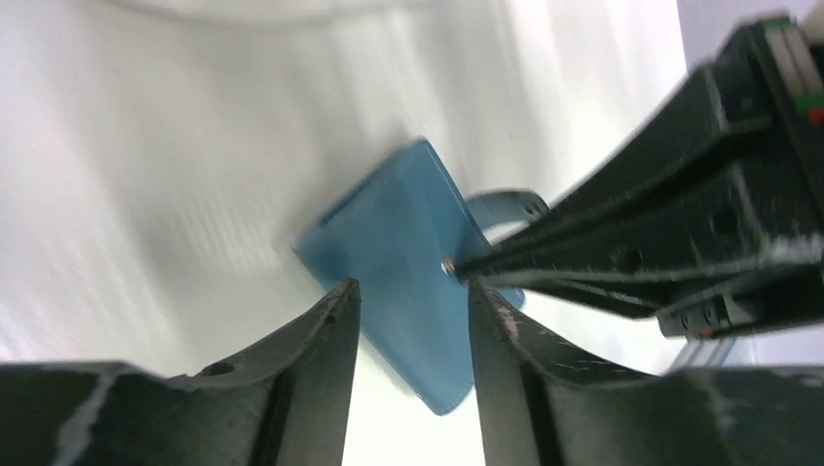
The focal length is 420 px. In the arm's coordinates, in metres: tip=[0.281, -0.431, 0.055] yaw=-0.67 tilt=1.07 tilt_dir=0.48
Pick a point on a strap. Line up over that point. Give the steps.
Strap: at (498, 208)
Going straight down, the gripper lands at: (379, 283)
Error right in the image ≈ 0.065 m
Error up in the image ≈ 0.034 m
Image right, in the arm's axes = (cos(yaw), sin(yaw)) = (cos(-0.67), sin(-0.67)) = (0.784, -0.621)
Image up, in the arm's axes = (-sin(yaw), cos(yaw)) = (0.621, 0.784)
Move = error right · image right + error up · image up = 0.065 · (0.784, -0.621) + 0.034 · (0.621, 0.784) = (0.072, -0.014) m
Goal = tip + move = (0.281, -0.431) + (0.072, -0.014) = (0.353, -0.445) m
Distance to move = √(0.072² + (-0.014)²) = 0.073 m
Lined up to begin with (within 0.02 m)? 0.073 ≥ 0.02, so no
